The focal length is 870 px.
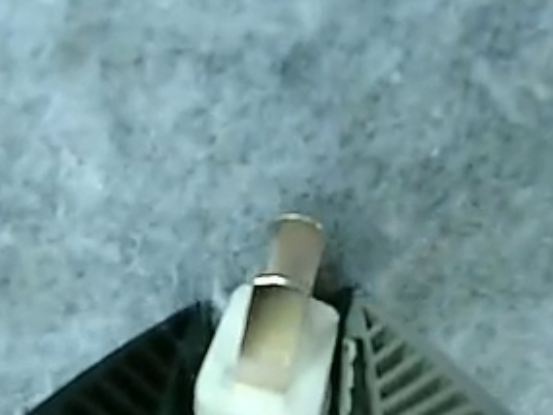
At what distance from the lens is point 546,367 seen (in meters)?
0.137

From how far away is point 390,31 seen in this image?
0.315 feet

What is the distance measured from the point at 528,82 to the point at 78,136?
0.173 feet

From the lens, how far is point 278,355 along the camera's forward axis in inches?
4.25

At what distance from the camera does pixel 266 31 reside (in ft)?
0.303

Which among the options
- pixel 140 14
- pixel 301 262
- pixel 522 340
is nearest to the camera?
pixel 140 14

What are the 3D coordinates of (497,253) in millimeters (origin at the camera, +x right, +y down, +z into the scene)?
(30, 6, 121)

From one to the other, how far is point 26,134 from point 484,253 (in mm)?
63

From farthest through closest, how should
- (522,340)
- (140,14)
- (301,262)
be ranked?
(522,340) > (301,262) > (140,14)

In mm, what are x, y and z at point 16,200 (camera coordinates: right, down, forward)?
(-29, -1, 97)

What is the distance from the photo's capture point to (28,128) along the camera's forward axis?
0.092m

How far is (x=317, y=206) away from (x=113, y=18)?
36 mm

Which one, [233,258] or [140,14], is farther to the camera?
[233,258]

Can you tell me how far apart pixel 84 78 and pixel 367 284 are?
1.94 inches

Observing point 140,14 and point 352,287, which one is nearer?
point 140,14

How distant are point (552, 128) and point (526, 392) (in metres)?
0.050

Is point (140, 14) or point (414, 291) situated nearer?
point (140, 14)

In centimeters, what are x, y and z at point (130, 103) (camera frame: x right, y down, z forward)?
(-1.6, -1.1, 9.3)

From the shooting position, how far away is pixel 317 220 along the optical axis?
110 mm

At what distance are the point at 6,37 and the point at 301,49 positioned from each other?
1.20 inches

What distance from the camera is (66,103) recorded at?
91mm

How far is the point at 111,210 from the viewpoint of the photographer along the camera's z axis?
101 millimetres

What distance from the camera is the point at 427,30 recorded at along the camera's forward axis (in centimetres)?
9.7
